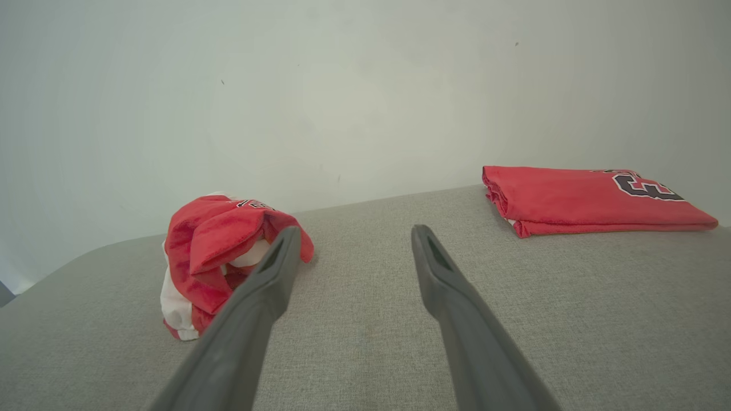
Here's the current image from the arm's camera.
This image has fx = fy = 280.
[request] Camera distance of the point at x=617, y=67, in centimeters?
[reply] Approximately 49.8 centimeters.
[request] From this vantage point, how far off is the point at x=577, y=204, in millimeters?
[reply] Approximately 311 millimeters.
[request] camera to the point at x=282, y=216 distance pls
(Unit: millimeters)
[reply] Maybe 263 millimeters.
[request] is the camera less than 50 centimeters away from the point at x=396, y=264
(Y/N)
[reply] Y
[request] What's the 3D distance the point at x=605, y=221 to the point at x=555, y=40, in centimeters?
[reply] They're about 39.4 centimeters apart.
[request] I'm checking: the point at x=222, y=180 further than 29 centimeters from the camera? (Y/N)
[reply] Y
